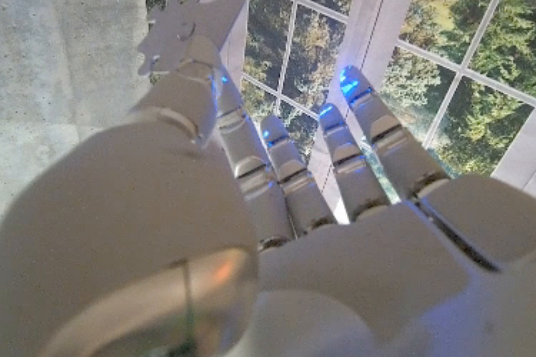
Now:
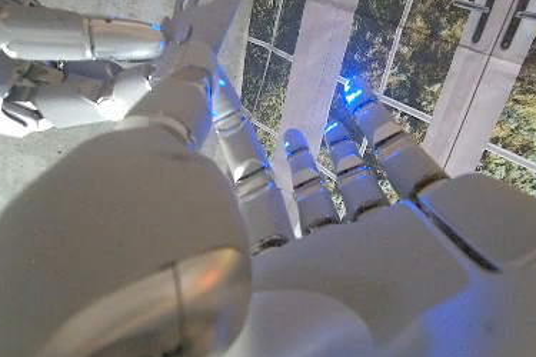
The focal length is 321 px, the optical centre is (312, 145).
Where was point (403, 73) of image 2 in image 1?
out of view
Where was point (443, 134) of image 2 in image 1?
[360, 34]
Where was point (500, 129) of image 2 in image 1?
[408, 25]
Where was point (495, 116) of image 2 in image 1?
[403, 13]
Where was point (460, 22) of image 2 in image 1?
out of view
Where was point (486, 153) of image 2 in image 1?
[396, 49]
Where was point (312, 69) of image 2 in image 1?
out of view
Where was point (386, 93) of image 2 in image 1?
out of view
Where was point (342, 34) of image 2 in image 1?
out of view
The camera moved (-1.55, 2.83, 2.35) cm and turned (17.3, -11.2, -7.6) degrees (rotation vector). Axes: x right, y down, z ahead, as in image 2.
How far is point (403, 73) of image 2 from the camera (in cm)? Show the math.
Same point in image 1: out of view, so can't triangulate
Estimated depth ≈ 60.1 cm
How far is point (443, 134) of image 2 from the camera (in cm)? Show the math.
Same point in image 1: (360, 34)
Lens distortion: small, but non-square pixels can throw off triangulation
Estimated depth ≈ 55.5 cm
